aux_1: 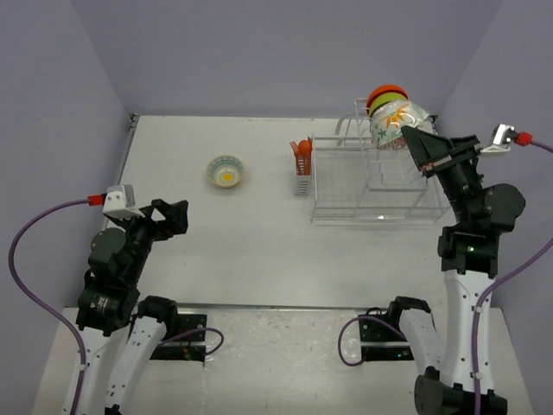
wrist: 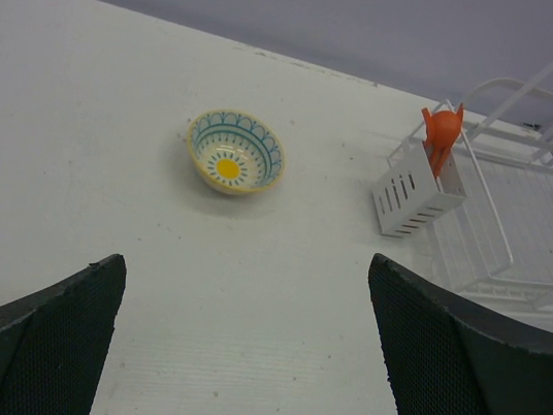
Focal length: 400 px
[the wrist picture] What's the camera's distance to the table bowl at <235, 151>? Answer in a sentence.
The table bowl at <235, 151> sits 0.535 meters from the camera.

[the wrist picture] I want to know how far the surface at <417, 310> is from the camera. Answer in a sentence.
The image puts the surface at <417, 310> at a depth of 0.099 meters.

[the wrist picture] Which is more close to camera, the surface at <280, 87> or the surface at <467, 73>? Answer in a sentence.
Of the surface at <280, 87> and the surface at <467, 73>, the lower depth value goes to the surface at <280, 87>.

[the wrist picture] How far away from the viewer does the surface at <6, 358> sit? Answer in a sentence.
Measured from the camera, the surface at <6, 358> is 0.082 meters away.

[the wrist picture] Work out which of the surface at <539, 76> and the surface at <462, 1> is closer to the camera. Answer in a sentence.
Comparing the surface at <539, 76> and the surface at <462, 1>, the smaller distance from the camera belongs to the surface at <539, 76>.

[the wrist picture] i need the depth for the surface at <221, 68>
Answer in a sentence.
The distance from the camera to the surface at <221, 68> is 0.632 meters.

